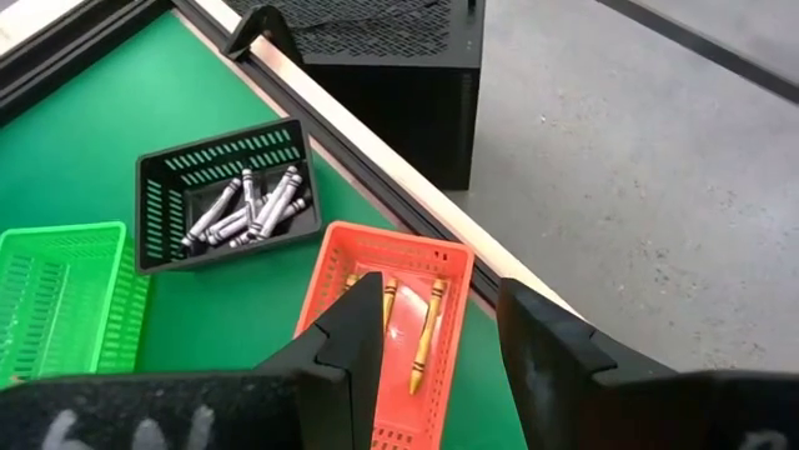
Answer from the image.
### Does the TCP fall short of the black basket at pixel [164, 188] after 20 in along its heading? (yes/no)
No

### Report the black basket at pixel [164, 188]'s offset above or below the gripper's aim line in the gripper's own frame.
The up/down offset of the black basket at pixel [164, 188] from the tool axis, in gripper coordinates, is 1.6 in down.

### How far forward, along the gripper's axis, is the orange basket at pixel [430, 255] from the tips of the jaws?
Close to 7.5 in.

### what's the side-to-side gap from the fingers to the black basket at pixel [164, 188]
Roughly 9.2 in left for the black basket at pixel [164, 188].

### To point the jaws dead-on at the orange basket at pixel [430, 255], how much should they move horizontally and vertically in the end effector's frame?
In the gripper frame, pointing the fingers straight at the orange basket at pixel [430, 255] calls for a shift of 0.3 in right and 3.0 in down.

